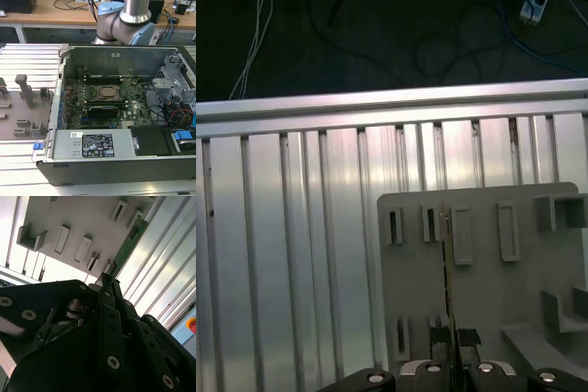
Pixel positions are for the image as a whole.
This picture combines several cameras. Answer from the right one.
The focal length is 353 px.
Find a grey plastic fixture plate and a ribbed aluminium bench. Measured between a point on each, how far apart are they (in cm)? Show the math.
Grey plastic fixture plate: pixel (519, 288), depth ≈ 35.5 cm
Ribbed aluminium bench: pixel (281, 284), depth ≈ 35.4 cm
Offset in the image plane ≈ 24.1 cm
Depth offset = 35.5 - 35.4 = 0.1 cm
Total distance = sqrt(offset in the image plane^2 + depth offset^2) = sqrt(24.1^2 + 0.1^2) = 24.1 cm
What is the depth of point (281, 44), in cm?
117.2
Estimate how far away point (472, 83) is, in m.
1.19
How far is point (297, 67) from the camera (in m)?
1.17
